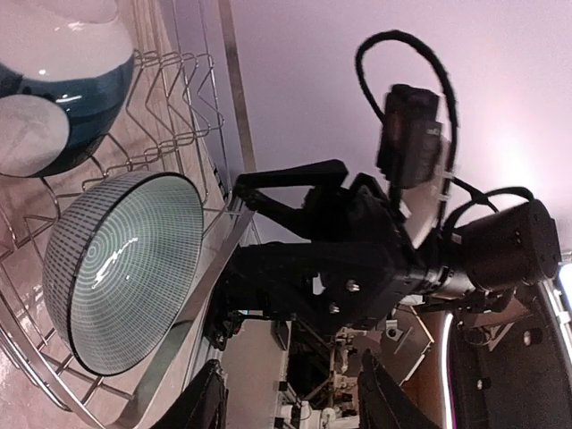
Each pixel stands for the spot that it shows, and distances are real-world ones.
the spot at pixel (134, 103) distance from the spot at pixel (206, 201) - 21.2 cm.
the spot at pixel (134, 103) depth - 30.2 cm.
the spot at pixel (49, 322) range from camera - 18.1 cm.
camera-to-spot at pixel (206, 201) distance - 48.4 cm.
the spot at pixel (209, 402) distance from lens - 7.6 cm.
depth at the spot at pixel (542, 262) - 15.9 cm.
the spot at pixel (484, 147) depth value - 50.2 cm.
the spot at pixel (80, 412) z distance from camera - 9.1 cm.
